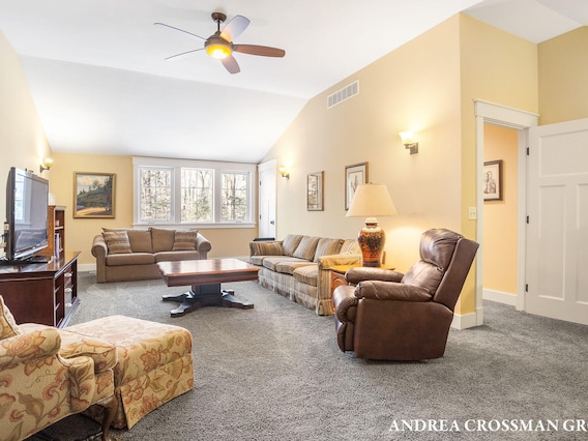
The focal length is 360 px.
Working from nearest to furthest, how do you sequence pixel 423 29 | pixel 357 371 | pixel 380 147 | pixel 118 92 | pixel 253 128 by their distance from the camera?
pixel 357 371 < pixel 423 29 < pixel 380 147 < pixel 118 92 < pixel 253 128

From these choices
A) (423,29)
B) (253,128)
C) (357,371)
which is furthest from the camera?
(253,128)

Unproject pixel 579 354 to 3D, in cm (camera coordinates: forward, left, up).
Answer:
(274, -220, -103)

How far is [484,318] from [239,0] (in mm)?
3953

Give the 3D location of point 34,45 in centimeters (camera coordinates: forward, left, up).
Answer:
(442, 310, 210)

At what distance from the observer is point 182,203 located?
798 cm

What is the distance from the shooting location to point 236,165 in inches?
330

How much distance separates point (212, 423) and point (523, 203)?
3905mm

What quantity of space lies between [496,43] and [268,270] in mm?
3834

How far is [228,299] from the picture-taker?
4.24 m

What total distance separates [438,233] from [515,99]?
80.2 inches

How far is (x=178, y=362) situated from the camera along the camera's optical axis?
216cm

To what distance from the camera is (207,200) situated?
8.20m

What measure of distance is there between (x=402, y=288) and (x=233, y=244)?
6.16 meters

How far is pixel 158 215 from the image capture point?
25.5 ft

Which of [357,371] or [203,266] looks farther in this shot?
[203,266]

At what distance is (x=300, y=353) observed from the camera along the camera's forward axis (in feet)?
9.24

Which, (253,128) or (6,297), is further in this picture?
(253,128)

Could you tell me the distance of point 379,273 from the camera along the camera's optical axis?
10.5 feet

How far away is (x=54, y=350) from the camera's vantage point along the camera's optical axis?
150 cm

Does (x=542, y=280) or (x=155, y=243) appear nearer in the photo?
(x=542, y=280)

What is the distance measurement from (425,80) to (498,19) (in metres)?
0.84

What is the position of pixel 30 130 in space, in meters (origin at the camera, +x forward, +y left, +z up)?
(5.36, 3.82, 1.30)
